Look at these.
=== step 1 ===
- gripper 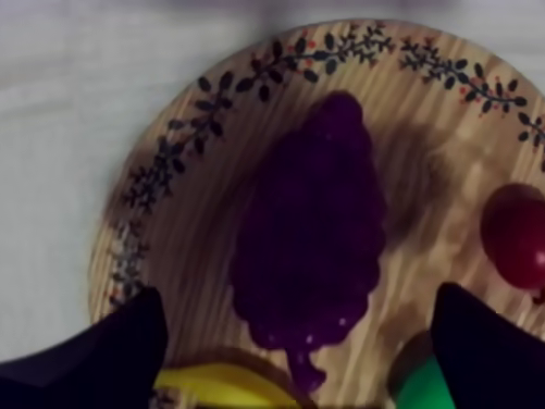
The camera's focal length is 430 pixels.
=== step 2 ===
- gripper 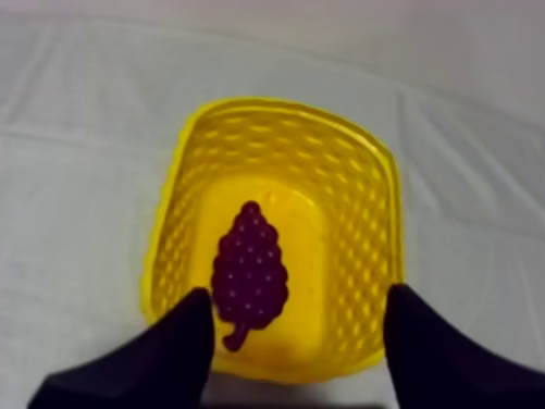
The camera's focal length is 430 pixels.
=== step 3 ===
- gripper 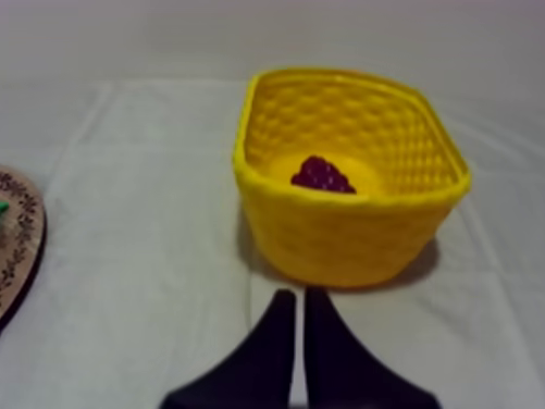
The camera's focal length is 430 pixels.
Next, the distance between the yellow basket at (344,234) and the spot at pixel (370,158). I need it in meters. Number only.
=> 0.205
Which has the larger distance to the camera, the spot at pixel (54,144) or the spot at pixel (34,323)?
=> spot at pixel (54,144)
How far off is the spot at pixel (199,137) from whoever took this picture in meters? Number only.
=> 0.514
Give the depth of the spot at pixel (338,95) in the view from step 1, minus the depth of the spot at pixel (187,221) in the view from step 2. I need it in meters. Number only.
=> -0.181
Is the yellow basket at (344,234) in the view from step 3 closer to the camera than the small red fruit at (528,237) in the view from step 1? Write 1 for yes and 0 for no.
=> 0
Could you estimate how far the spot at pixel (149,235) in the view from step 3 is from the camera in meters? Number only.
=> 0.383
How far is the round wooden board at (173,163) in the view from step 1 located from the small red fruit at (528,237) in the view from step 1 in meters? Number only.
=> 0.171
